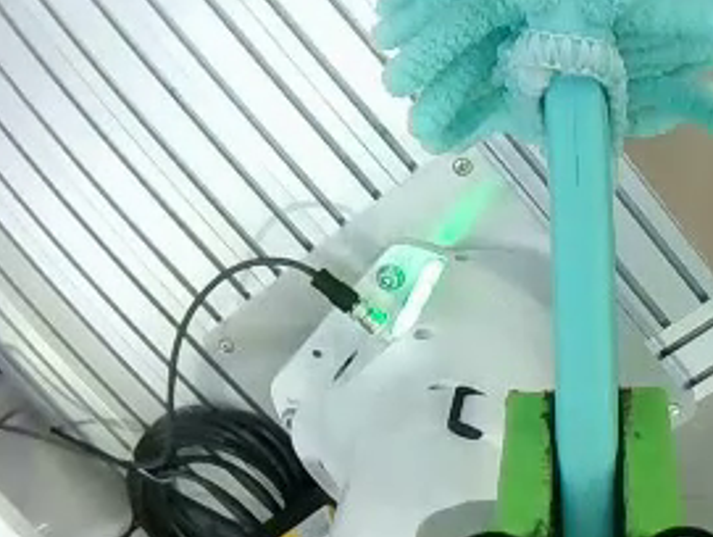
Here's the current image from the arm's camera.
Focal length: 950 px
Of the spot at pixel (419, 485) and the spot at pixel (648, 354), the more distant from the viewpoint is the spot at pixel (648, 354).
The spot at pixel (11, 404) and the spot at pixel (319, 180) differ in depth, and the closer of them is the spot at pixel (319, 180).
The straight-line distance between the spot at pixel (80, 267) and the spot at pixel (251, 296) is 132 millimeters.
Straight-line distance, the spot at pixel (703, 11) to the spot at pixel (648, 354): 459 millimeters.
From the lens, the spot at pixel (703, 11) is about 141 millimeters away.
